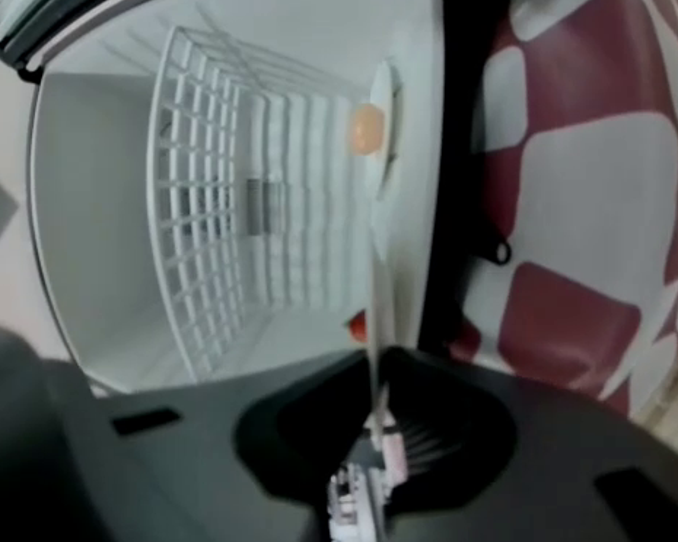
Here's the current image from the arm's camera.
Q1. How far off is the spot at (x=263, y=126) from the spot at (x=204, y=281)?
A: 0.423 meters
B: 0.233 meters
C: 0.128 meters
D: 0.071 meters
A1. B

Q2. Could you figure out which of the spot at (x=493, y=59) and the spot at (x=362, y=283) is farther away?
A: the spot at (x=493, y=59)
B: the spot at (x=362, y=283)
A2. B

Q3. The spot at (x=311, y=195) closer than 0.79 meters to the lens?
A: No
B: Yes
A3. B

Q4. the camera and the spot at (x=554, y=171) more than 0.04 meters apart?
A: Yes
B: No
A4. A

Q5. Give an estimate of the distance between the spot at (x=311, y=195) and the spot at (x=554, y=171).
A: 0.518 meters
B: 0.299 meters
C: 0.898 meters
D: 1.558 meters
A5. B

Q6. What distance separates the spot at (x=562, y=207) from the camera?
A: 0.038 meters
B: 0.276 meters
C: 0.143 meters
D: 0.074 meters
A6. D

